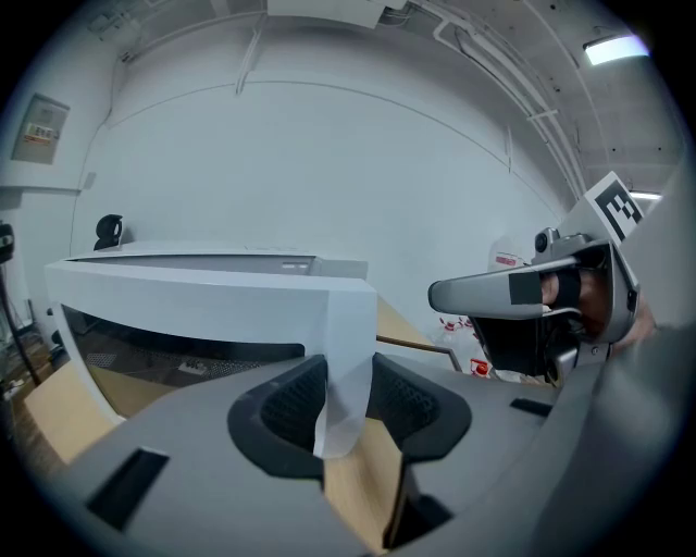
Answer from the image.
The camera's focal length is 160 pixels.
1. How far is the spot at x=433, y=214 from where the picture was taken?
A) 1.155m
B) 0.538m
A)
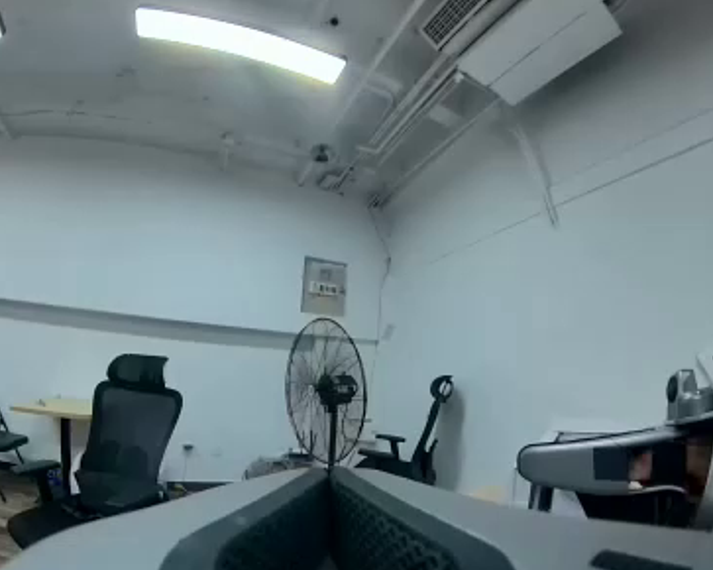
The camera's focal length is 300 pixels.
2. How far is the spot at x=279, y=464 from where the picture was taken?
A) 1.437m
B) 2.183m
B)
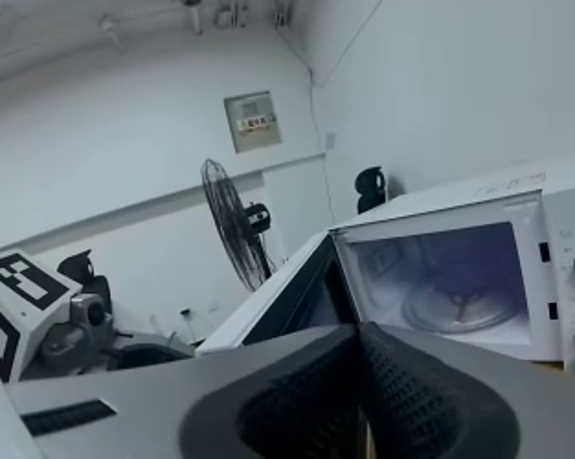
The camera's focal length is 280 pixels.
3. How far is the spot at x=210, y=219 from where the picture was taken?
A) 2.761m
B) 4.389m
A)
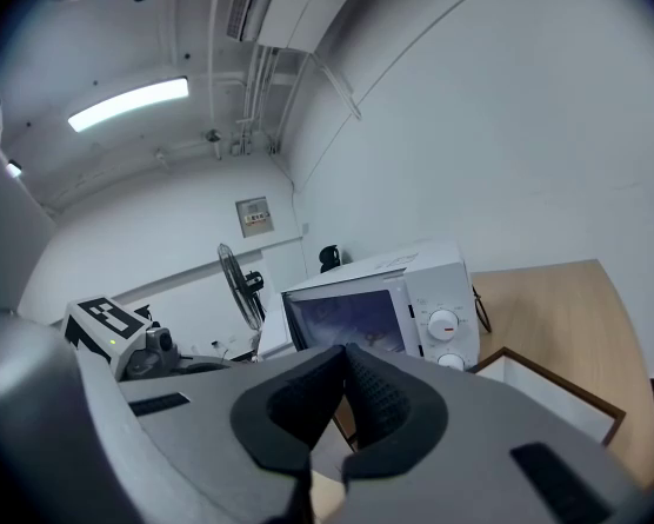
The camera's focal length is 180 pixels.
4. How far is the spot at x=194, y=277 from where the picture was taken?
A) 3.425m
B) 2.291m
B)
